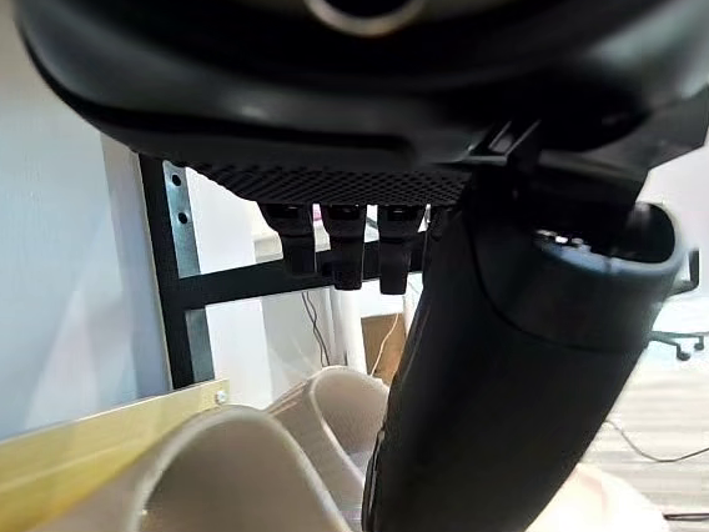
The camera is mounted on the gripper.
### Report the depth value at pixel (428, 399).
A: 0.12 m
B: 0.02 m
C: 0.06 m
D: 0.04 m
C: 0.06 m

### Please tell me the depth of pixel (559, 251) as seen from the camera.
A: 0.09 m
B: 0.05 m
B: 0.05 m

### what depth is pixel (400, 184) at
A: 0.08 m
B: 0.15 m
A: 0.08 m

### How far away does pixel (454, 445) sit from the point where this was shot?
A: 0.03 m
B: 0.04 m
C: 0.07 m
D: 0.02 m
C: 0.07 m

### Pixel (76, 53) to pixel (428, 399), how far?
A: 0.03 m
B: 0.07 m
B: 0.07 m

### Distance from pixel (416, 80) to pixel (482, 492)?
A: 0.02 m
B: 0.04 m
C: 0.01 m
D: 0.07 m
D: 0.07 m

